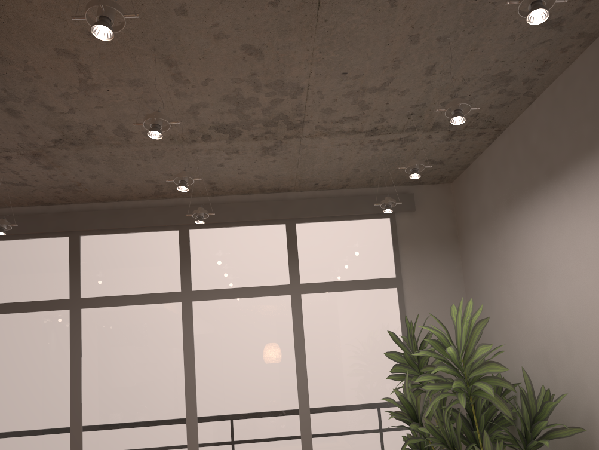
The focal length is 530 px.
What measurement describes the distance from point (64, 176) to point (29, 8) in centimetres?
213

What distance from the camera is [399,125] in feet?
12.8

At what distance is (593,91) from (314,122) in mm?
1692

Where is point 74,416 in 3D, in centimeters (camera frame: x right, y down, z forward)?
(-201, 170, 454)

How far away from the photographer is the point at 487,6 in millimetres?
2672

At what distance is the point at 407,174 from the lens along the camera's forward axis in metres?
4.94

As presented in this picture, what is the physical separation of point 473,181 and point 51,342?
13.4ft

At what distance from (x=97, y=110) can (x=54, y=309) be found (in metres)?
2.28

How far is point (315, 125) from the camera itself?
3803 mm

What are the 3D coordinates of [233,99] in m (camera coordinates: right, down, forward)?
(-0.41, -0.77, 3.36)

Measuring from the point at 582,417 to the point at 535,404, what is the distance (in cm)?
34

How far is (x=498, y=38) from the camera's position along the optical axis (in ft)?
9.66

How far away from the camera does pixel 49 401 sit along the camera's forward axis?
457 cm

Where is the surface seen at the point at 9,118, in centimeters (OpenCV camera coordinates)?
(-181, -66, 337)

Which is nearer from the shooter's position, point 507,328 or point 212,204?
point 507,328

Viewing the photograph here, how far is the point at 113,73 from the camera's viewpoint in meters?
2.98

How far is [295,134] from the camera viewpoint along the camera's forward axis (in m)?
3.92

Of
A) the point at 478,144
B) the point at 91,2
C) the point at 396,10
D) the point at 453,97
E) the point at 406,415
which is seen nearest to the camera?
the point at 91,2

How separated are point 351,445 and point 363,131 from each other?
2.75m

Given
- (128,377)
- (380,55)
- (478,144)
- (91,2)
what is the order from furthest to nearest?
(128,377) → (478,144) → (380,55) → (91,2)

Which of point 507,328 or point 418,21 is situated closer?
point 418,21

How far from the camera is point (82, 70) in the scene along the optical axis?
115 inches

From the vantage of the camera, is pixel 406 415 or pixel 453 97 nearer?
pixel 453 97
